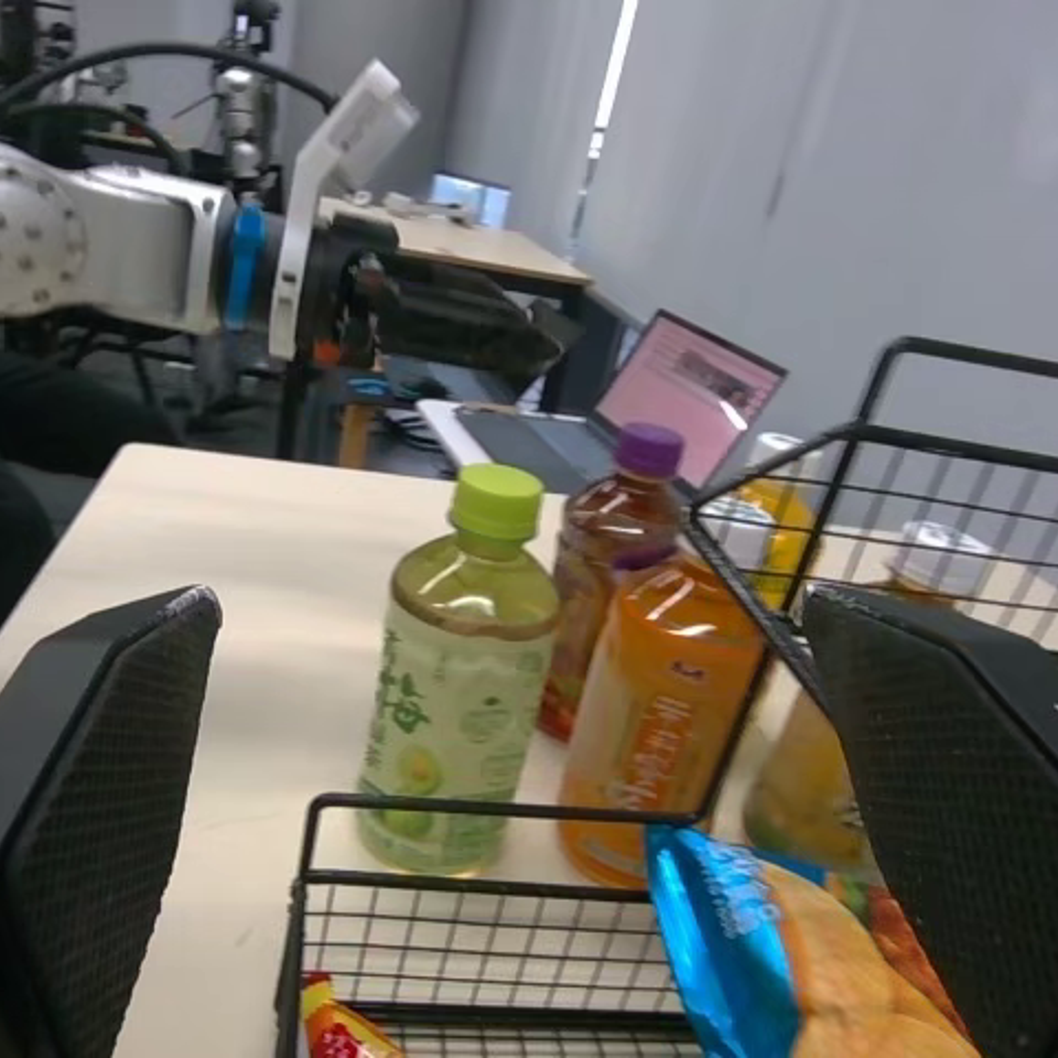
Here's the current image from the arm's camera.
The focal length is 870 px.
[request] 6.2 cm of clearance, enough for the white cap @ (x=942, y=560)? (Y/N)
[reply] Y
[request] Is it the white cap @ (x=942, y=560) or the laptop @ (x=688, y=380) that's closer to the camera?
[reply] the white cap
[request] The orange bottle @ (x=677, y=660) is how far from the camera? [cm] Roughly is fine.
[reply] 31 cm
